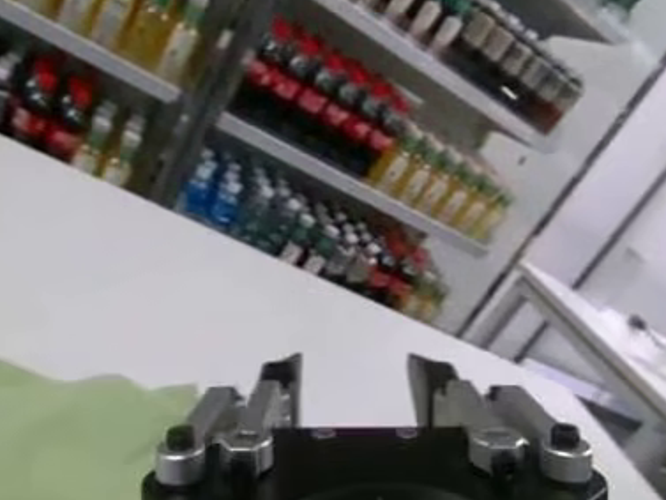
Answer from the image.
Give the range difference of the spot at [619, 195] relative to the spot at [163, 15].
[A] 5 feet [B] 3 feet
[A] 5 feet
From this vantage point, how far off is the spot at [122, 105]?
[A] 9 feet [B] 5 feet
[B] 5 feet
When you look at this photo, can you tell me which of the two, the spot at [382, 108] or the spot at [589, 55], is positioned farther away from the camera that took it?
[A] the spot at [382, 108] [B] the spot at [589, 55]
[B] the spot at [589, 55]
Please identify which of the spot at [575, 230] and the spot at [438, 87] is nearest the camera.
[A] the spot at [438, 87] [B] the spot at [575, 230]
[A] the spot at [438, 87]
